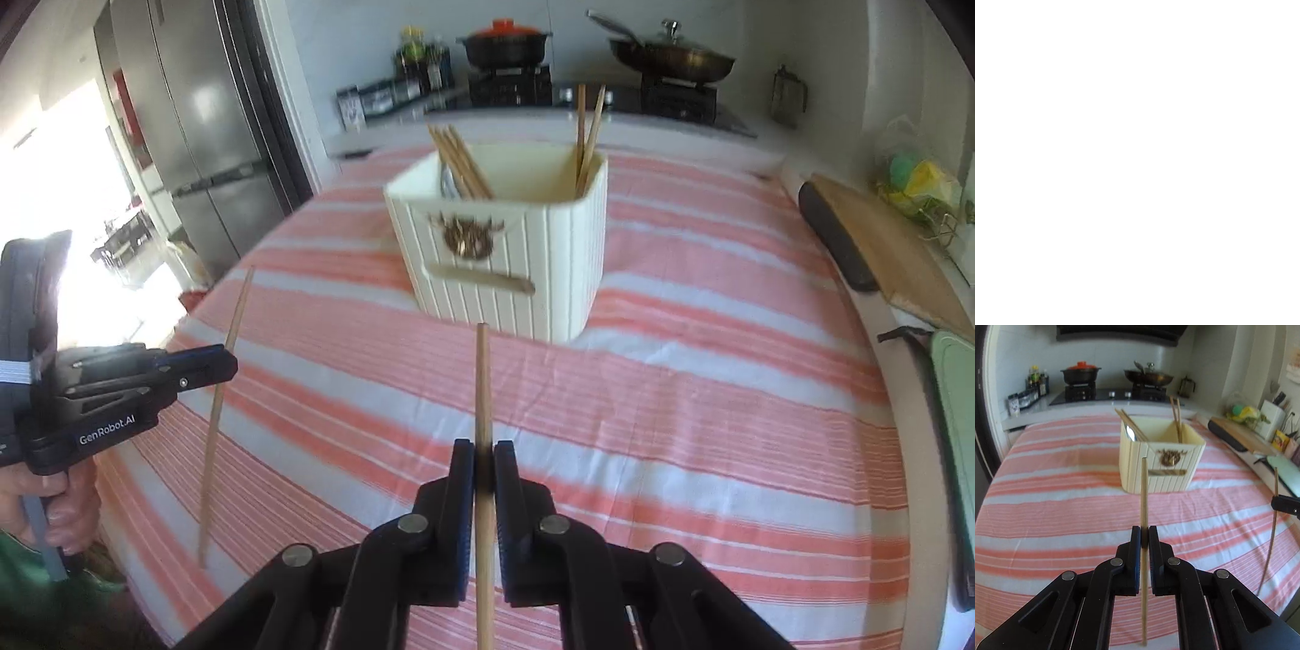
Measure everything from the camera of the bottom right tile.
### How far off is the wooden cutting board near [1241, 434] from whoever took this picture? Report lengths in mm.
It's 558 mm away.

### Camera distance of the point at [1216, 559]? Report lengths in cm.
23.8 cm.

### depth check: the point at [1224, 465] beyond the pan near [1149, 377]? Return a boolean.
false

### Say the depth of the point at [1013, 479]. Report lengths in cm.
Maybe 31.3 cm.

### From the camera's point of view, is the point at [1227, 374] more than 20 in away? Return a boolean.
true

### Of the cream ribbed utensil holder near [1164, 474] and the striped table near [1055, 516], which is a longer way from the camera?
The more distant is the cream ribbed utensil holder.

